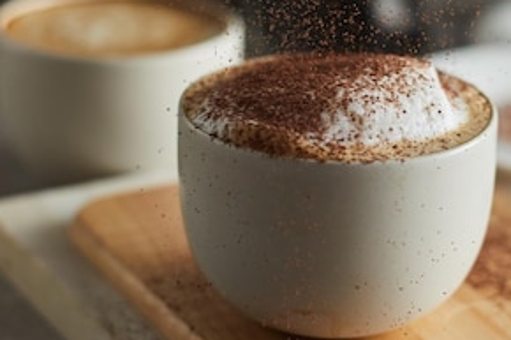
longest extent of the white ceramic cup at <333, 231> (cm) ... 9.7
